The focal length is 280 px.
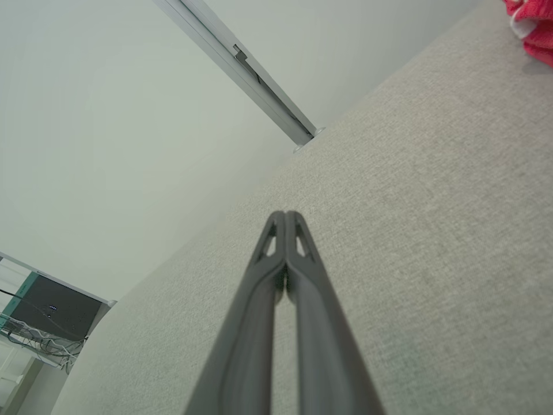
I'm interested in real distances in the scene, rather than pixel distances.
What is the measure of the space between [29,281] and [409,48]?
6.618ft

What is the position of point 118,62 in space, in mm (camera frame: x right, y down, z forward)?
(-338, -310, 600)

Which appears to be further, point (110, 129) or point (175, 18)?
point (110, 129)

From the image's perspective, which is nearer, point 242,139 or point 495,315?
point 495,315

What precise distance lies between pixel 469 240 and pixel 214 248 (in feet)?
1.000

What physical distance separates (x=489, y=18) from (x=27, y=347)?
227.9 centimetres

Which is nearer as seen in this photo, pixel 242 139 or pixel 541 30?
pixel 541 30

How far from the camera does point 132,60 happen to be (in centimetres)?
59.9

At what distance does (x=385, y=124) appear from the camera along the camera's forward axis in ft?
0.896

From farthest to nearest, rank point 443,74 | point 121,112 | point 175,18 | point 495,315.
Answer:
point 121,112
point 175,18
point 443,74
point 495,315

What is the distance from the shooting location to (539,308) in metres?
0.114

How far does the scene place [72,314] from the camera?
1.596 meters

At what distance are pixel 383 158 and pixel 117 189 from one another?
29.72 inches

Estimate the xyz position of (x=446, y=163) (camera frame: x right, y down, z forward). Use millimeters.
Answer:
(119, -31, 190)

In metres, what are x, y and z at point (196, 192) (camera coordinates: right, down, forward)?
(-0.223, -0.043, 0.790)

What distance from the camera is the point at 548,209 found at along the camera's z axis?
0.431 ft

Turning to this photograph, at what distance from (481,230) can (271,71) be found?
0.568 meters

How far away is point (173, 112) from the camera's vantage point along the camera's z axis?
0.664m

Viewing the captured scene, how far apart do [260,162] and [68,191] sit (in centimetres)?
53.5

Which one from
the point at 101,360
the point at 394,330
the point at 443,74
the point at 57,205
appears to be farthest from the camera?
the point at 57,205

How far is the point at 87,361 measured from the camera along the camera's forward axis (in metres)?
0.522

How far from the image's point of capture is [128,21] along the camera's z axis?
557mm

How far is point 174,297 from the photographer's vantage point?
37.8 cm
